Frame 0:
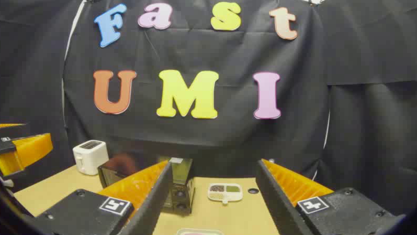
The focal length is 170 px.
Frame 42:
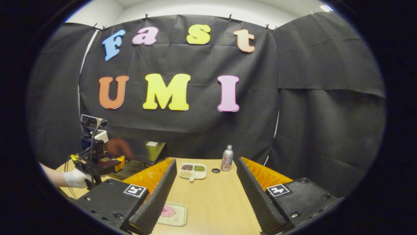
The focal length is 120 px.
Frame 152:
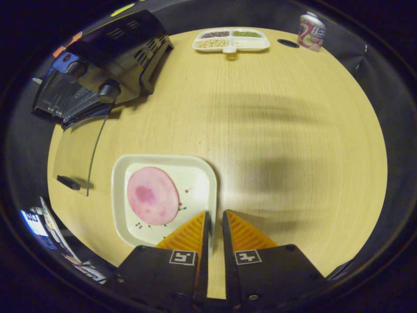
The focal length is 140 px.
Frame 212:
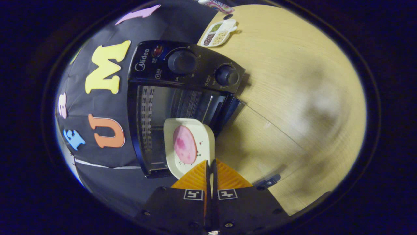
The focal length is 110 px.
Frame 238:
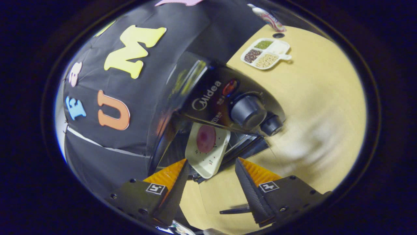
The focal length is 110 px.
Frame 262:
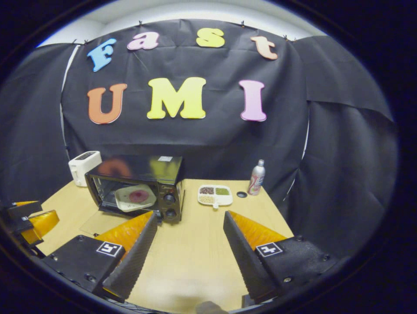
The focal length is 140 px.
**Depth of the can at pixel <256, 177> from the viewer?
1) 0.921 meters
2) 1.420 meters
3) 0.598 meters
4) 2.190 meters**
3)

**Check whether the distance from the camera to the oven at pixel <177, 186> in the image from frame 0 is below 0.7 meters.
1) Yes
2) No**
1)

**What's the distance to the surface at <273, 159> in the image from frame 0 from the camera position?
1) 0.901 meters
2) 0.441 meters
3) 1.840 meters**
1)

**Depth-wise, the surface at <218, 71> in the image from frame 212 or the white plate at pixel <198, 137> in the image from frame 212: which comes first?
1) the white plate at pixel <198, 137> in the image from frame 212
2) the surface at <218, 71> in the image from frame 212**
2)

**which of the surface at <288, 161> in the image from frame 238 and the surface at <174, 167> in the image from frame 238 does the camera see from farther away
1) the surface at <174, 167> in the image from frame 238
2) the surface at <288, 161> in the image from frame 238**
2)

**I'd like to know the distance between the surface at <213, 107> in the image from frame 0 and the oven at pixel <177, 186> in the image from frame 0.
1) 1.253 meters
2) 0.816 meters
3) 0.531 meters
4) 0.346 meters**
3)

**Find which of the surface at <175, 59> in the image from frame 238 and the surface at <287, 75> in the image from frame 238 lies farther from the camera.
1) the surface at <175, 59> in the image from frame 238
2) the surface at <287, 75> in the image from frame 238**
1)

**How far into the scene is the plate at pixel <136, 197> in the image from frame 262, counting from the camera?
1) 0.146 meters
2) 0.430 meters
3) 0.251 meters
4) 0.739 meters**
2)

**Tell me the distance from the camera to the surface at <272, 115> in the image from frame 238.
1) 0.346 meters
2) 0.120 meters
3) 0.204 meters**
2)

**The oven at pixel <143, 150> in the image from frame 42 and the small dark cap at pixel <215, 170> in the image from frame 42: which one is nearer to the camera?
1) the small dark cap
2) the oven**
2)

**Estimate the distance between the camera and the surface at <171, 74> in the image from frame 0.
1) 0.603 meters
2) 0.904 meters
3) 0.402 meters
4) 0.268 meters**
2)

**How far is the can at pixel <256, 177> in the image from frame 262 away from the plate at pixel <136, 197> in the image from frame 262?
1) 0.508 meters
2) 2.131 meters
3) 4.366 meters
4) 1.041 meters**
1)

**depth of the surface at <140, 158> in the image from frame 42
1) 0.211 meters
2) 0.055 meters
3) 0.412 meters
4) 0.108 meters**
3)

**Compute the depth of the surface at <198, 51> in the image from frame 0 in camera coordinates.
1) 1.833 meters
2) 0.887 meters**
2)

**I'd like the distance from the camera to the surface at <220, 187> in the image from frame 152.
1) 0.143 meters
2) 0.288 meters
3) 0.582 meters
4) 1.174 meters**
1)

